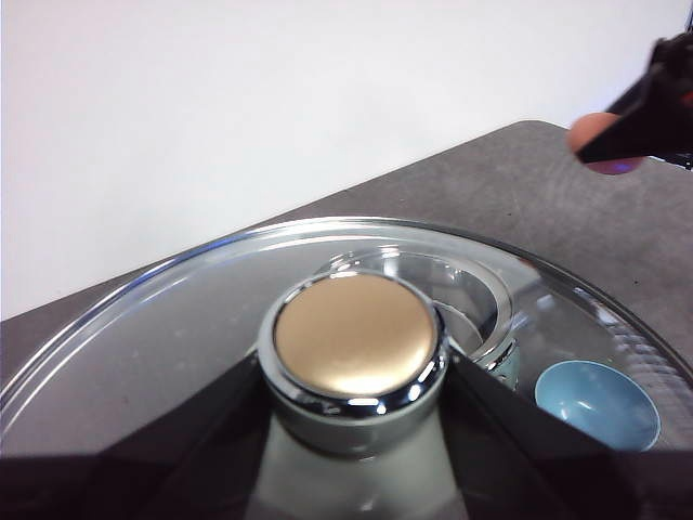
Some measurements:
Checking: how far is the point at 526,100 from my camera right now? About 117.8 centimetres.
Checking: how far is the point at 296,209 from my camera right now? About 96.5 centimetres.
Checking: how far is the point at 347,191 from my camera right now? About 100.2 centimetres.
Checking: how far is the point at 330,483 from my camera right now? About 10.3 centimetres.
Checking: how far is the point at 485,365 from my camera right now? About 38.8 centimetres.
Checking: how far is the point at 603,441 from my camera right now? About 47.8 centimetres.
